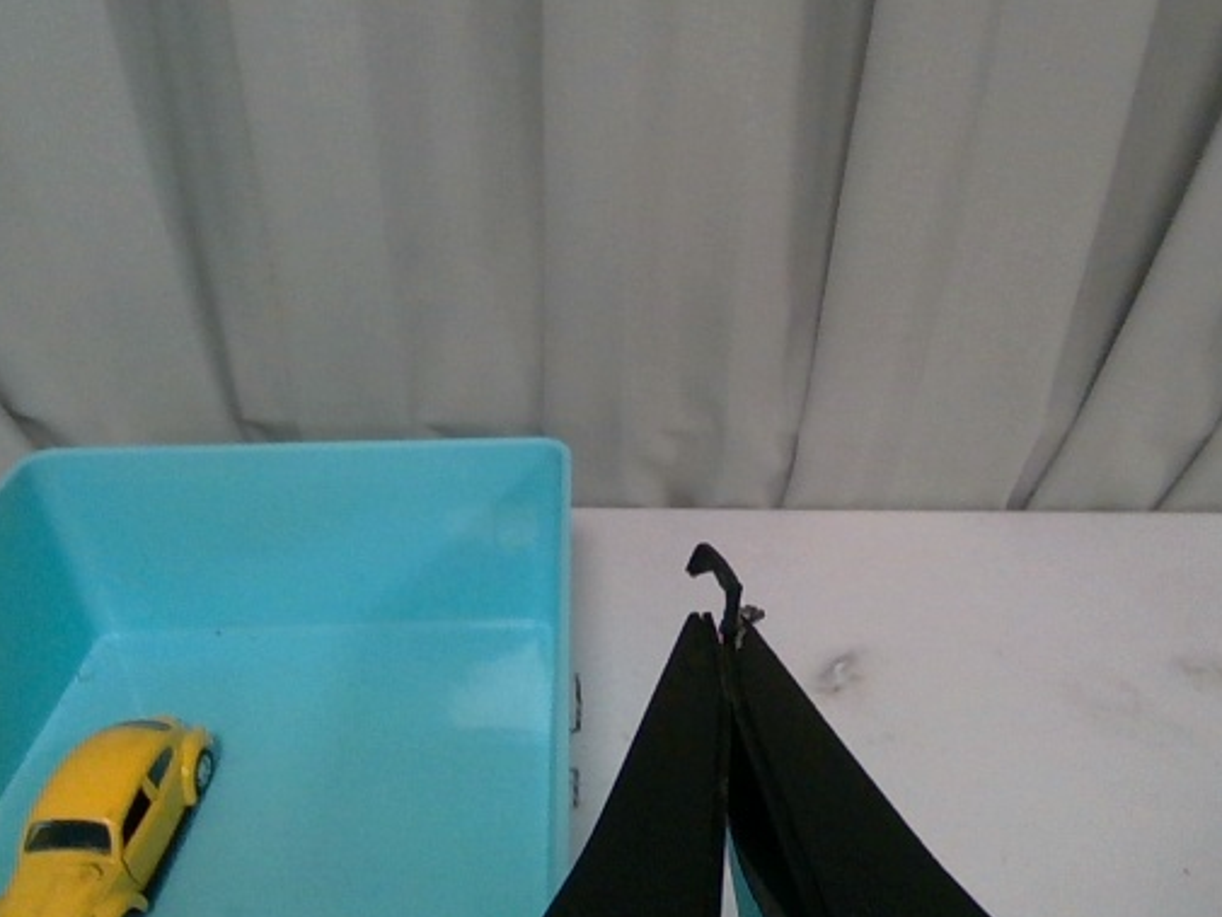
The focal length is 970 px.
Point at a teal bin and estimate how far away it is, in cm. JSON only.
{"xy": [352, 606], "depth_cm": 46.5}
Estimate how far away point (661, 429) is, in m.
0.520
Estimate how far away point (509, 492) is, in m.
0.437
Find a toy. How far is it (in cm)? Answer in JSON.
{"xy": [105, 823], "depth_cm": 32.9}
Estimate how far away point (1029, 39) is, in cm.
39.3
